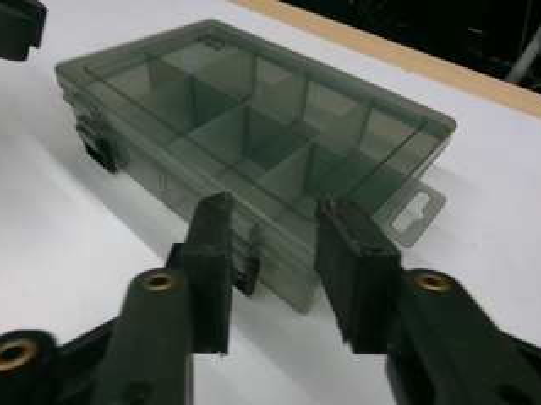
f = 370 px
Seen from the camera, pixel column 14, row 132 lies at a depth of 9.6 inches.
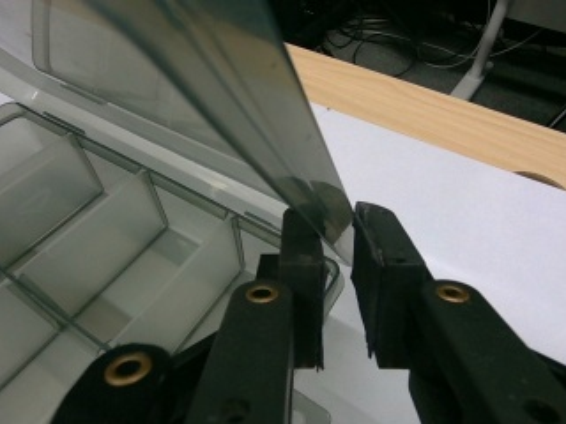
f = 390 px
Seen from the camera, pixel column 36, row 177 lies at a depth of 7.2 inches.
